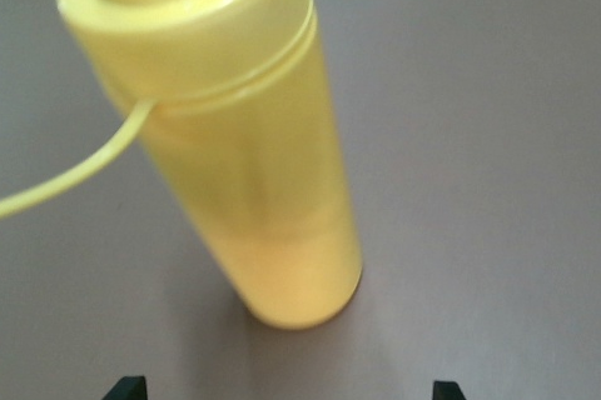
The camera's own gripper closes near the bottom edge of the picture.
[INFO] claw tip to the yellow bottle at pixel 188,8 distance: 12.2 cm
